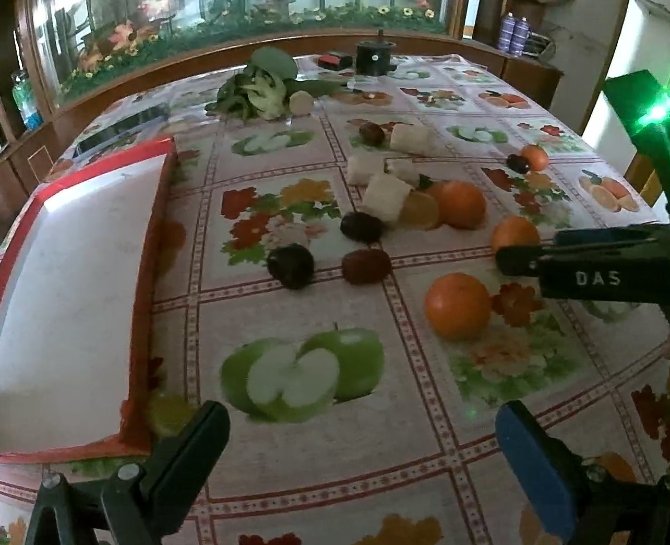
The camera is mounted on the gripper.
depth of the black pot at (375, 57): 17.9 in
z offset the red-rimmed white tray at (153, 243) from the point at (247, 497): 3.2 in
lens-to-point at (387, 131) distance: 12.8 in
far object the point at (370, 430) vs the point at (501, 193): the point at (501, 193)
